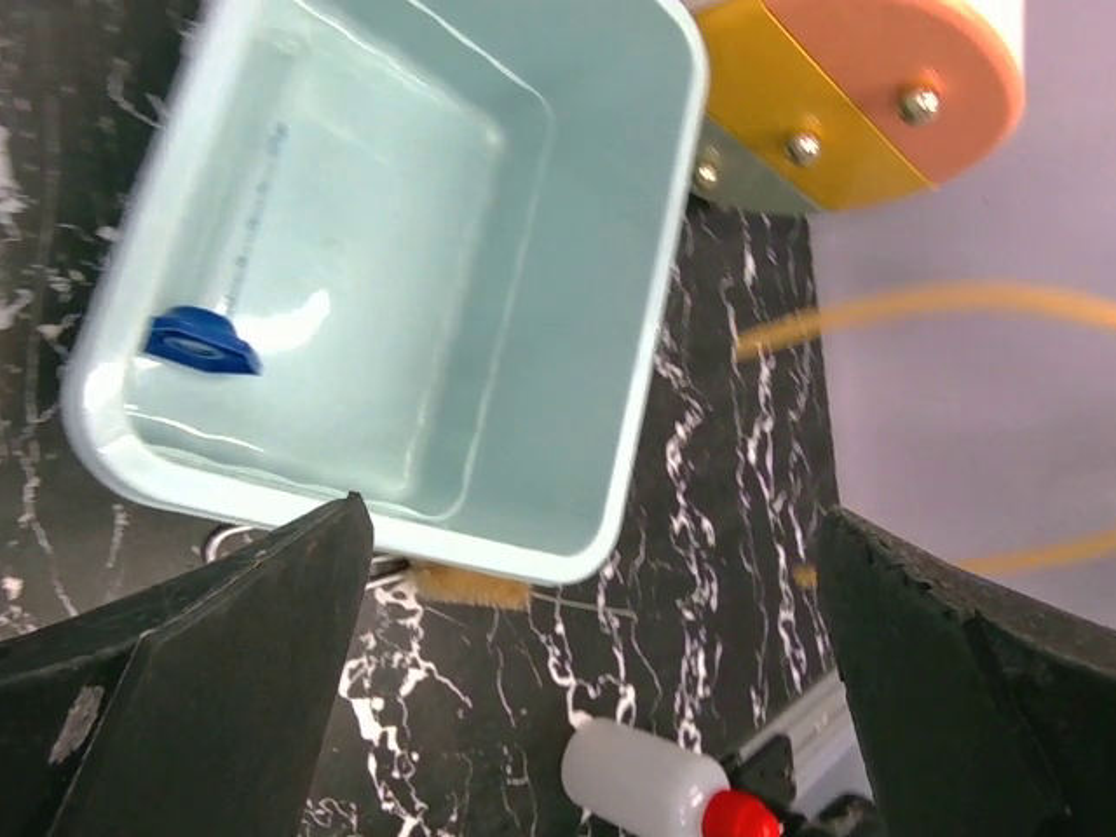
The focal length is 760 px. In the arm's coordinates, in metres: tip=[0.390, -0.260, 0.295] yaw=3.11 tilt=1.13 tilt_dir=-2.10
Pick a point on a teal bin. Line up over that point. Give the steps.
Teal bin: pixel (408, 204)
Spot straight below the gripper: (162, 482)
Error right in the picture ≈ 0.120 m
Error up in the picture ≈ 0.155 m
Picture right, in the arm's axes = (cos(yaw), sin(yaw)) = (cos(3.11), sin(3.11)) = (-1.000, 0.032)
Picture up, in the arm's axes = (-sin(yaw), cos(yaw)) = (-0.032, -1.000)
Move = error right * picture right + error up * picture up = 0.120 * (-1.000, 0.032) + 0.155 * (-0.032, -1.000) = (-0.125, -0.151) m
New position = tip + move = (0.390, -0.260) + (-0.125, -0.151) = (0.265, -0.411) m
Distance to move = sqrt((-0.125)^2 + (-0.151)^2) = 0.196 m
Lined up before the move (within 0.02 m)? 0.196 >= 0.02, so no
